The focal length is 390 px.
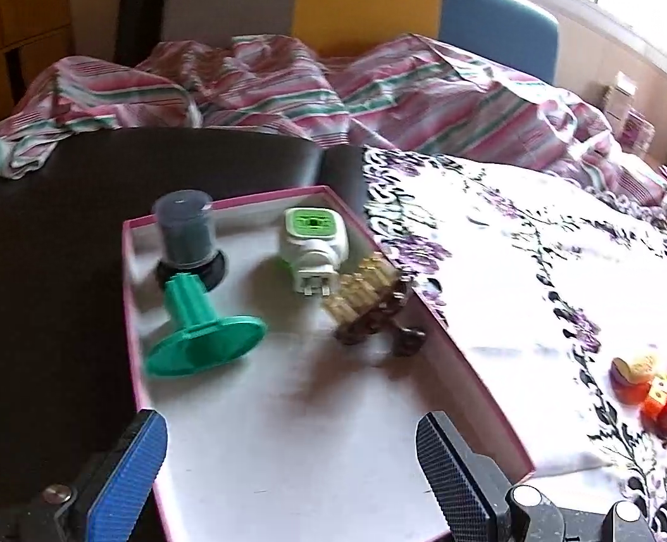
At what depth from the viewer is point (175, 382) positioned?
8.84 inches

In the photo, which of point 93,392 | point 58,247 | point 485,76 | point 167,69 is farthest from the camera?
point 167,69

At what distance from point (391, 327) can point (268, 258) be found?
123mm

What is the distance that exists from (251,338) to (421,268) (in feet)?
0.577

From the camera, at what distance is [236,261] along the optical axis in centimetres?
31.6

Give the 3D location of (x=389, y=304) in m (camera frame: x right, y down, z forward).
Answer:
(0.034, 0.020, 0.231)

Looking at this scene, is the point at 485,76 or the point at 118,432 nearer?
the point at 118,432

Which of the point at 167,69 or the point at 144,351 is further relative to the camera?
the point at 167,69

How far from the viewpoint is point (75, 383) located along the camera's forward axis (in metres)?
0.216

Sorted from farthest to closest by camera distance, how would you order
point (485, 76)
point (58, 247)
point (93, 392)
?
point (485, 76) > point (58, 247) > point (93, 392)

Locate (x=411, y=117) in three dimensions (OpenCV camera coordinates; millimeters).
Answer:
(157, -301, 714)

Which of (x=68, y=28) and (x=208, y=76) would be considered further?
(x=68, y=28)

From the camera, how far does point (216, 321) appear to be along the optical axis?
220 millimetres

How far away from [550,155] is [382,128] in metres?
0.330

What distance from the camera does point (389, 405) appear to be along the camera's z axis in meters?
0.233

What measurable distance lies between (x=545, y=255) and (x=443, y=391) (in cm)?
27.0

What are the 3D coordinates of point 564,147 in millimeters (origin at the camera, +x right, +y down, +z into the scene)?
(449, -244, 630)

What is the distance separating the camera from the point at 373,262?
25.1cm

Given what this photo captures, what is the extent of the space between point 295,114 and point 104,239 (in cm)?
44.1

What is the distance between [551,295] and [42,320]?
1.563 feet

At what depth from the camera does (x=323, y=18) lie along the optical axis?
866 mm

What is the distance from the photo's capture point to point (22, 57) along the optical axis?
31.61 inches

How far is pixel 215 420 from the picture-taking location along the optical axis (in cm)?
21.0
